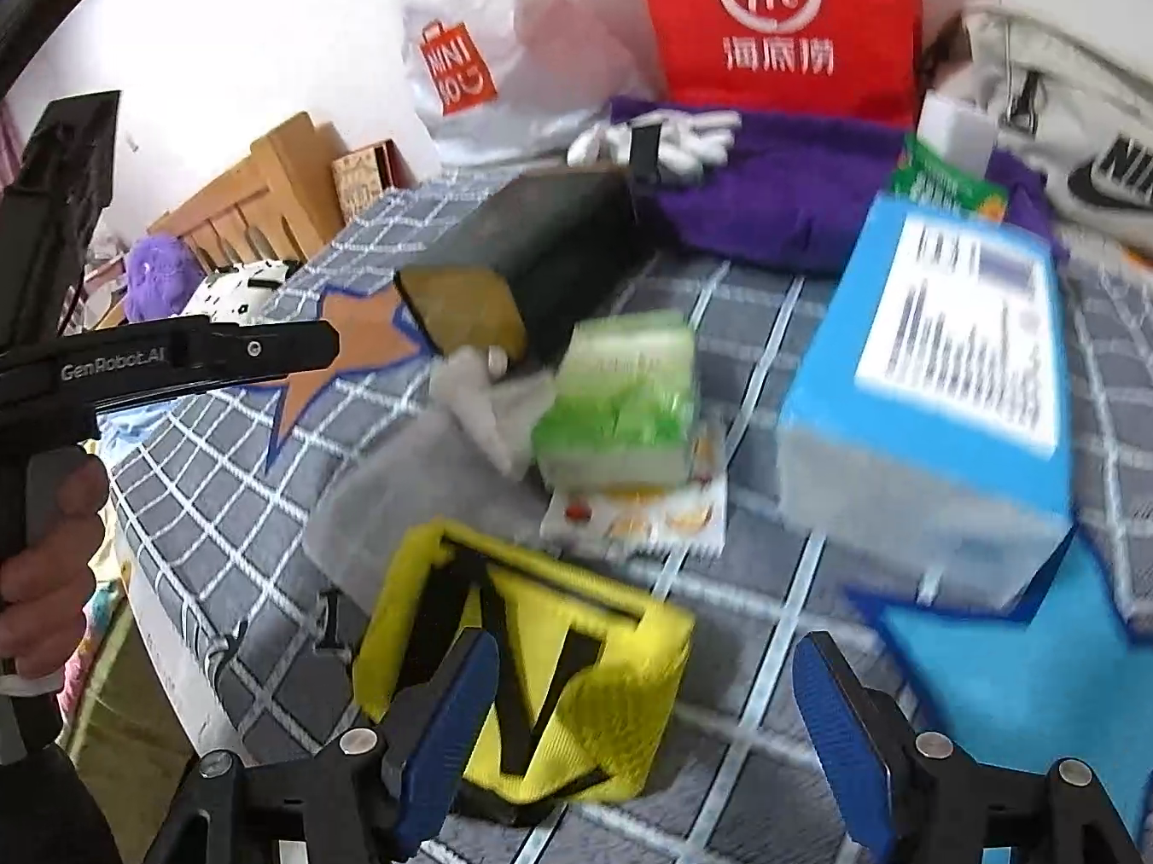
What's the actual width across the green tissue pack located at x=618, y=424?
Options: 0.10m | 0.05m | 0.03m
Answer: 0.05m
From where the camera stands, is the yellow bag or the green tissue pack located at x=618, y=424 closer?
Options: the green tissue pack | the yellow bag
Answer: the yellow bag
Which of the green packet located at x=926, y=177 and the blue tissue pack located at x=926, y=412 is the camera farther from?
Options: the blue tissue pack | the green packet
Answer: the green packet
